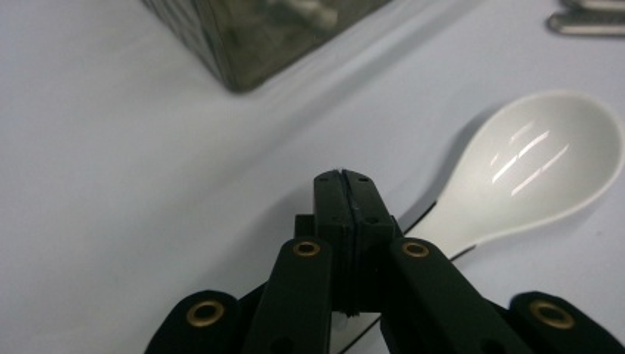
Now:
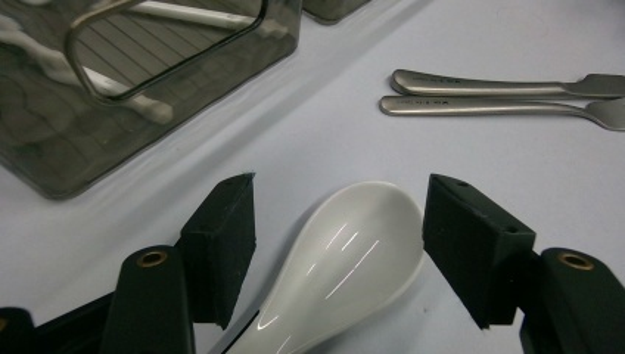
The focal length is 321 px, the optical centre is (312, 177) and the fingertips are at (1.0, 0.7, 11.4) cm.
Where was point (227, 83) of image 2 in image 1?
out of view
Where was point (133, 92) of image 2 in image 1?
out of view
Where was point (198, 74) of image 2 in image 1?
out of view
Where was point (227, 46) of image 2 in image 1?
out of view
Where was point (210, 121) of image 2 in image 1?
[365, 32]
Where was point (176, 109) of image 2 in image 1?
[340, 15]
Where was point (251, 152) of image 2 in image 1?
[409, 64]
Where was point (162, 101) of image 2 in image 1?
[329, 5]
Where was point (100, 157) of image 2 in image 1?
[279, 53]
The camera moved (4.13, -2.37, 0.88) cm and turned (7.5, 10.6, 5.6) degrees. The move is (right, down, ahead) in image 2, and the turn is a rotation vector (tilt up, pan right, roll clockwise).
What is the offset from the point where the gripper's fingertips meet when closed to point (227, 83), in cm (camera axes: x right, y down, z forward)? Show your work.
Match in image 1: out of view, so can't triangulate
Depth: about 16.3 cm
Right of the camera = (x - centre x) * depth / focal length = (227 - 312) * 16.3 / 321 = -4.3 cm
Down from the camera = (y - centre y) * depth / focal length = (83 - 177) * 16.3 / 321 = -4.8 cm
From the fingertips = (right, down, depth) - fingertips = (-4.3, -4.8, 16.3) - (1.0, 0.7, 11.4) = (-5.3, -5.5, 4.9) cm
Would closing now pinch that exact spot? no
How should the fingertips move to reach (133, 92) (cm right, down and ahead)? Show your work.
Match in image 1: out of view, so can't triangulate
Depth: about 12.3 cm
Right of the camera = (x - centre x) * depth / focal length = (133 - 312) * 12.3 / 321 = -6.9 cm
Down from the camera = (y - centre y) * depth / focal length = (92 - 177) * 12.3 / 321 = -3.3 cm
From the fingertips = (right, down, depth) - fingertips = (-6.9, -3.3, 12.3) - (1.0, 0.7, 11.4) = (-7.9, -4.0, 0.9) cm
Would closing now pinch that exact spot? no
